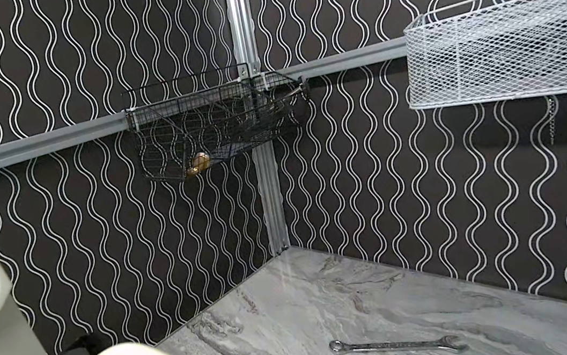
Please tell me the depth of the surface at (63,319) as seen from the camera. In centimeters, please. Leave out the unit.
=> 53.2
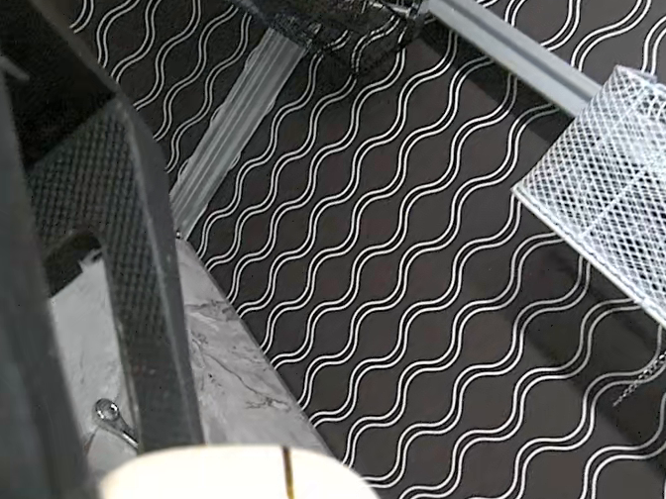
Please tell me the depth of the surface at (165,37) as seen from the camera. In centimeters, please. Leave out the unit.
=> 72.4
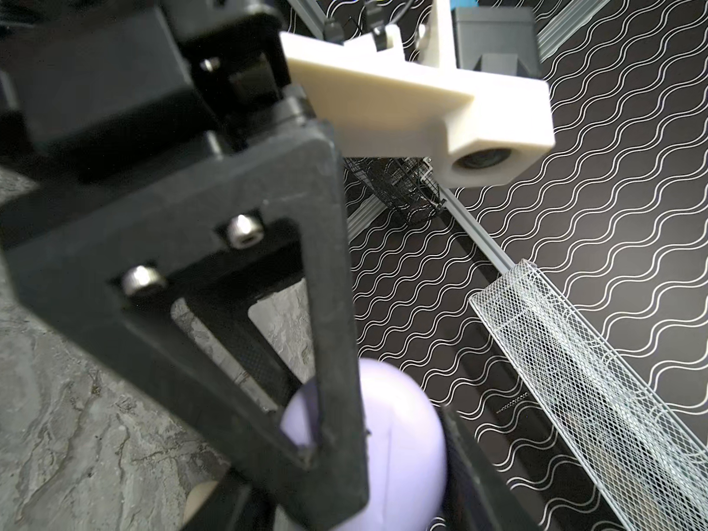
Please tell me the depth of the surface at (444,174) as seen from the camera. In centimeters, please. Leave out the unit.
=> 10.5
